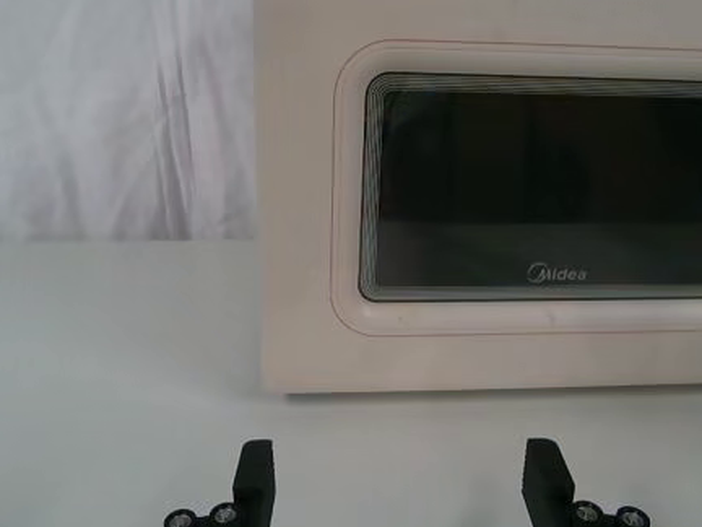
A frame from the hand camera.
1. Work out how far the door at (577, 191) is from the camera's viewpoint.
35 cm
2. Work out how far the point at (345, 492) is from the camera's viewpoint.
33 cm
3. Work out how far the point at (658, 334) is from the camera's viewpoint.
38 cm
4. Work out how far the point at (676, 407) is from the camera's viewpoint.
39 cm
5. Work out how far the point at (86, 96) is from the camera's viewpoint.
65 cm
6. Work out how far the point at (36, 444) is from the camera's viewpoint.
37 cm
